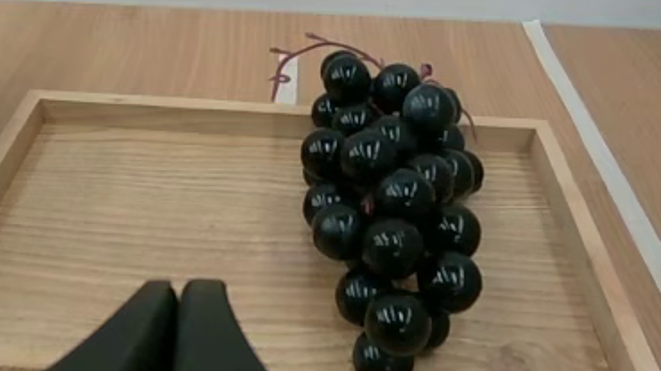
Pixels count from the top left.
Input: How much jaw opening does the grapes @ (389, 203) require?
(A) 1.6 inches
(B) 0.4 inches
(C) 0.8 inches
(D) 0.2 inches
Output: C
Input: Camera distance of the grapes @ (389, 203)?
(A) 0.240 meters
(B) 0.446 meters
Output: A
